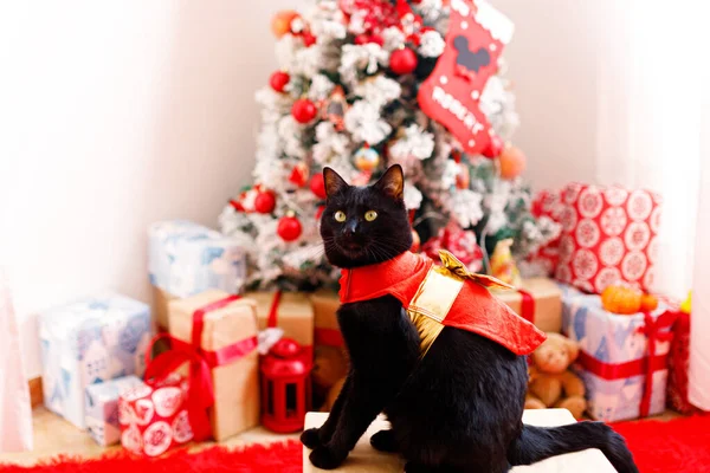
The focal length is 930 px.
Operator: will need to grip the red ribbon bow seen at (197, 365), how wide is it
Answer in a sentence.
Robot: The real width of the red ribbon bow seen at (197, 365) is roughly 21 centimeters.
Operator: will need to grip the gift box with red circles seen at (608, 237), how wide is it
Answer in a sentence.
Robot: The real width of the gift box with red circles seen at (608, 237) is roughly 24 centimeters.
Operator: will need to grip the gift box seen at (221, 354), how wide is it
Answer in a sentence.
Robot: The real width of the gift box seen at (221, 354) is roughly 19 centimeters.
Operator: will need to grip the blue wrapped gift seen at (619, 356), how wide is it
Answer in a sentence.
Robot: The real width of the blue wrapped gift seen at (619, 356) is roughly 23 centimeters.
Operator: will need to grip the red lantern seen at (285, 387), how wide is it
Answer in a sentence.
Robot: The real width of the red lantern seen at (285, 387) is roughly 10 centimeters.
